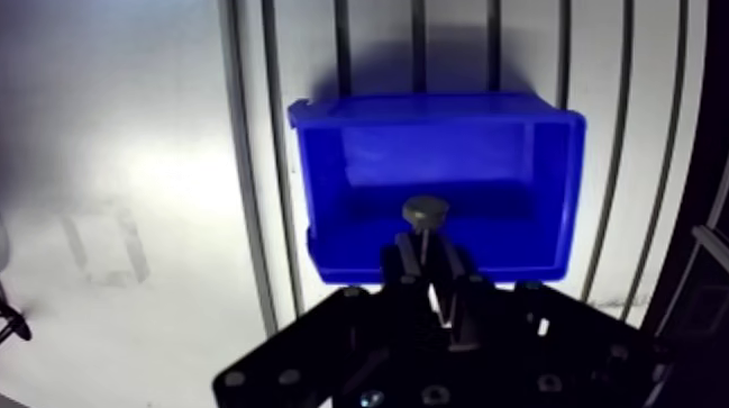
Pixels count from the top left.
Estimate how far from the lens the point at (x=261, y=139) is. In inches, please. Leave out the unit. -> 12.1
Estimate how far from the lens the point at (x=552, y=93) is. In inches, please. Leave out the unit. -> 10.6
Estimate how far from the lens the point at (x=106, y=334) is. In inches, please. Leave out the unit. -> 16.0
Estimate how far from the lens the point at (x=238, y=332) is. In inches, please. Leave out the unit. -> 14.8
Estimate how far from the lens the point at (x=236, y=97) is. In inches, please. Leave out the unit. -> 11.3
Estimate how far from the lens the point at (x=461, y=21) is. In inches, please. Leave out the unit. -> 10.1
